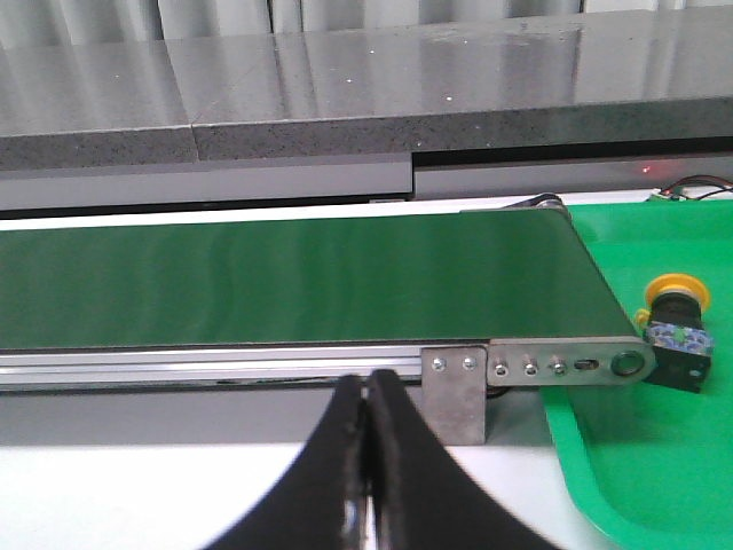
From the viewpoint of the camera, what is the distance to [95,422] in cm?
35.4

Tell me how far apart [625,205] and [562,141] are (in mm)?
100

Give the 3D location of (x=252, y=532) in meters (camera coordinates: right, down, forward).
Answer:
(-0.012, 0.031, 0.064)

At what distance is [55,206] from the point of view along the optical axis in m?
0.627

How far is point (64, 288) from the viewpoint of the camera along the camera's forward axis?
35.9 centimetres

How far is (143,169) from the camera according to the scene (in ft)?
1.964

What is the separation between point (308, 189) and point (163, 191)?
158 millimetres

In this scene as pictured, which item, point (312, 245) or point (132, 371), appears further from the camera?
point (312, 245)

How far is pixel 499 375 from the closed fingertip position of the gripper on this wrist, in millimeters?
183

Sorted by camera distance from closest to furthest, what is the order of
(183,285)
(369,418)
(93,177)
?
(369,418), (183,285), (93,177)

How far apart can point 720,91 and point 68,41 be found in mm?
1160

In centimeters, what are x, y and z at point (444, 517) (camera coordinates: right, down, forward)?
(1.0, 3.0, 6.6)

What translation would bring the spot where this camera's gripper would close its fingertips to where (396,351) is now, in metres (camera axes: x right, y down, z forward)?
(0.015, 0.014, 0.176)

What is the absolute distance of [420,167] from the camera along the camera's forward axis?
59.7cm

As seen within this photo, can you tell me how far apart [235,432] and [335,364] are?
89 mm

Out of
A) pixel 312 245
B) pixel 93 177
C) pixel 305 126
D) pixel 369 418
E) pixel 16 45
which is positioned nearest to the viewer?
pixel 369 418

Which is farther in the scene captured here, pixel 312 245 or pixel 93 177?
pixel 93 177

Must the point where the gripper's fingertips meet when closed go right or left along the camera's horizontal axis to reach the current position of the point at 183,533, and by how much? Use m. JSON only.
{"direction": "left", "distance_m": 0.092}

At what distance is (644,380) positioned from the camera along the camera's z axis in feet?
1.136

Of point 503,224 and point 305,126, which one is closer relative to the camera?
point 503,224

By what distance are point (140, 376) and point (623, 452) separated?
26.2 cm

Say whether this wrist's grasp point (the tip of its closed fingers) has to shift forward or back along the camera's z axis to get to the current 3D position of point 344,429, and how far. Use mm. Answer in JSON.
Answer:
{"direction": "back", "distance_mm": 28}

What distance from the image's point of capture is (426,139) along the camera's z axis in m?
0.562

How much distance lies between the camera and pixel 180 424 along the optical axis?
34.8 centimetres

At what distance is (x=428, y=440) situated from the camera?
0.280 feet

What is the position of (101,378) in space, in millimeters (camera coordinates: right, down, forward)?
(-142, 64, 309)

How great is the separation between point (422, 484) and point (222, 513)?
0.252m
